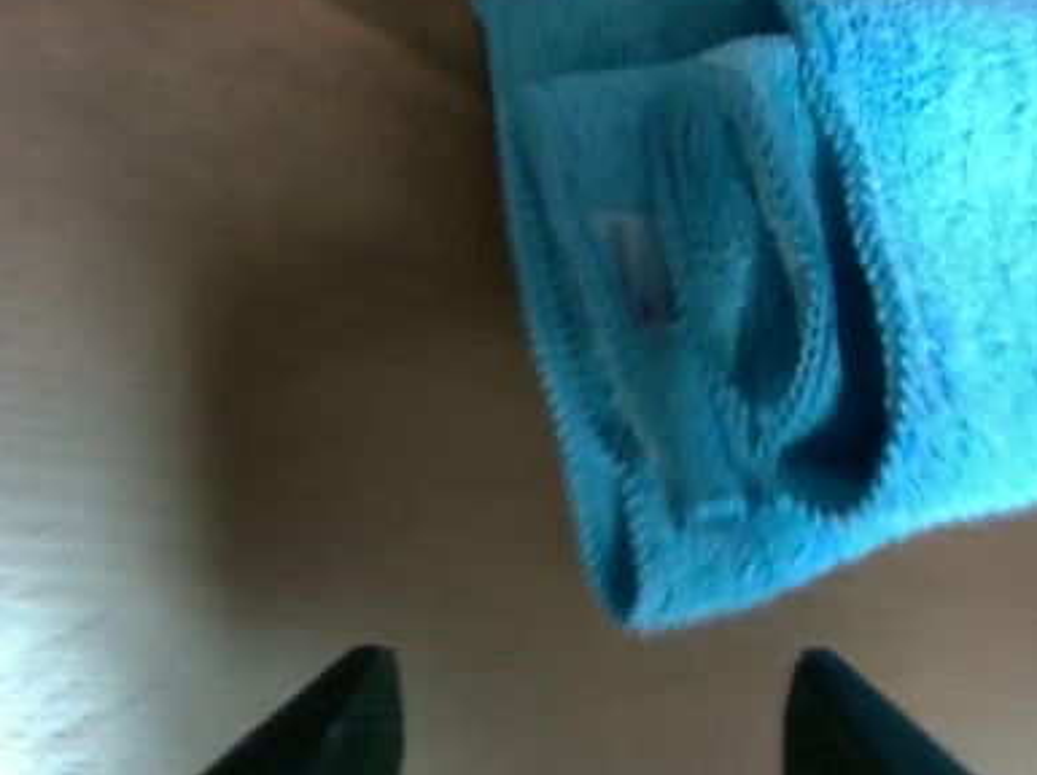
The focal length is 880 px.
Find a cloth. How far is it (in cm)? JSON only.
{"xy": [892, 117], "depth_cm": 13.1}
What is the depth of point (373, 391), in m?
0.145
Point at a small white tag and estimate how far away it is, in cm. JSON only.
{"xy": [628, 243], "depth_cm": 13.5}
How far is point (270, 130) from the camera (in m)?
0.137
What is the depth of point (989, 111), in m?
0.139
